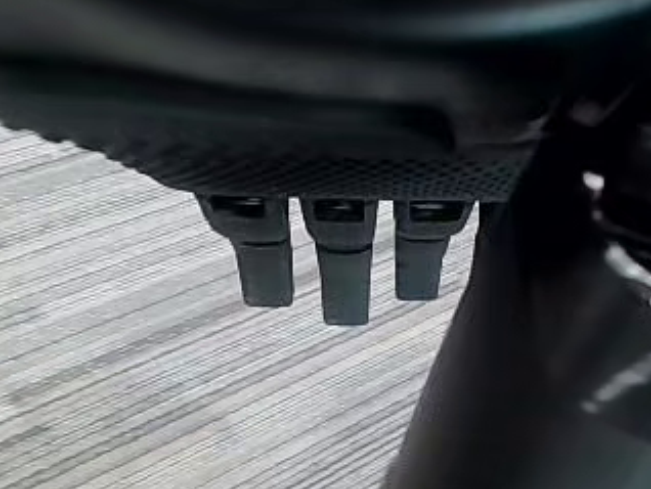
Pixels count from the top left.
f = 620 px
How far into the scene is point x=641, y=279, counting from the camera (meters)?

About 0.052m.

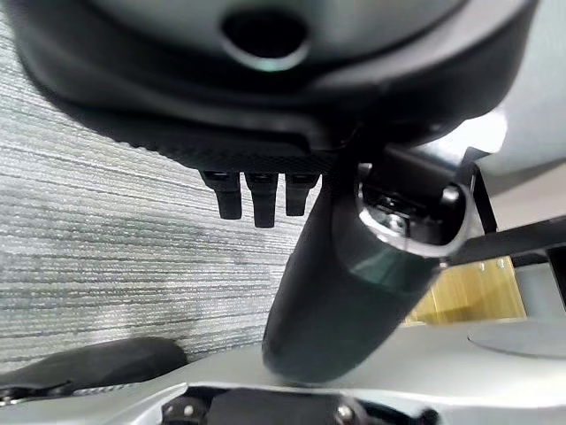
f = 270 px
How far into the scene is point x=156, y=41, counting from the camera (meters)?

About 0.041m.

